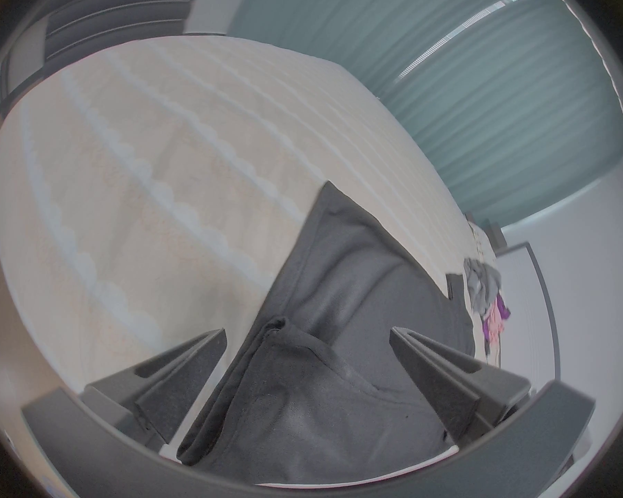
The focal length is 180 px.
Between point x=186, y=299 and point x=380, y=159, the one closer to the camera is point x=186, y=299.
The straight-line distance between point x=267, y=266 and point x=343, y=318 is 9 cm.
The real-world distance between point x=337, y=353 and point x=373, y=151 is approximately 41 cm.
Point x=373, y=341 sits 18 cm from the camera.
The distance from the camera to point x=373, y=151 comes out to 37 cm.
Looking through the camera, point x=337, y=353 is about 15 cm away.
The 3D distance between point x=186, y=299 and point x=380, y=159 comes to 44 cm.
Relative to the camera, point x=267, y=266 sits at a depth of 14 cm.
